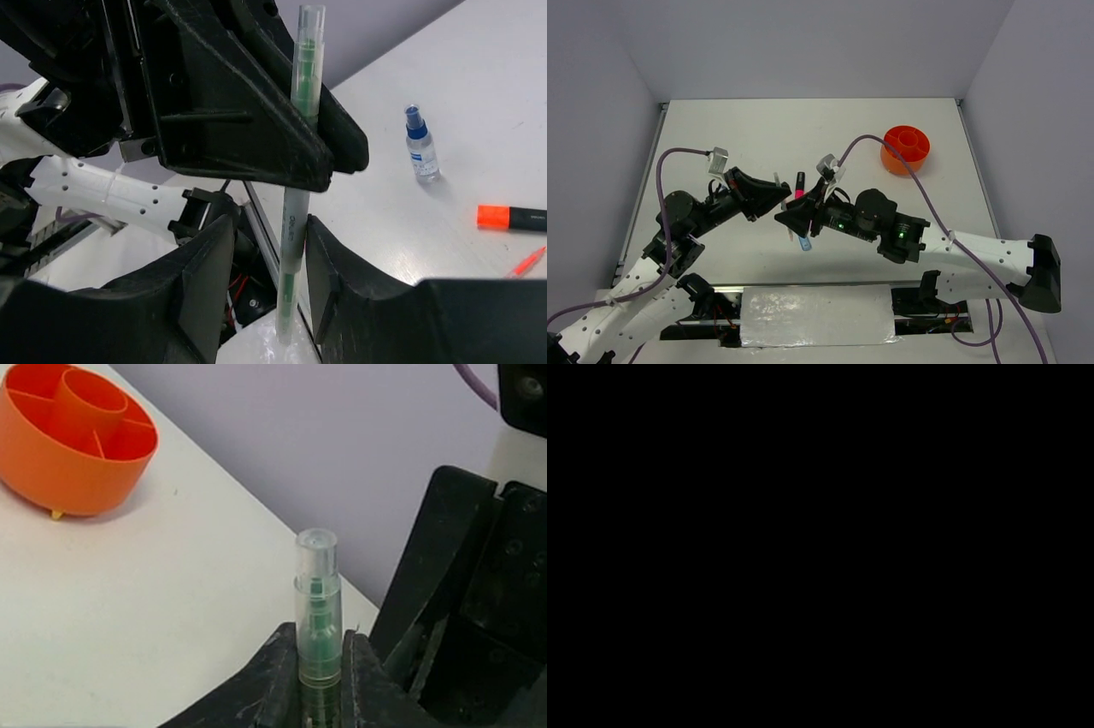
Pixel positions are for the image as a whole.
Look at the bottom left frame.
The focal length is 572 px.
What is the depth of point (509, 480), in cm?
20.0
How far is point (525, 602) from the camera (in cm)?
19.2
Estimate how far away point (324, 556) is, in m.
0.11
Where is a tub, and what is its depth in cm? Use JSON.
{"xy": [71, 432], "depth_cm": 53.8}
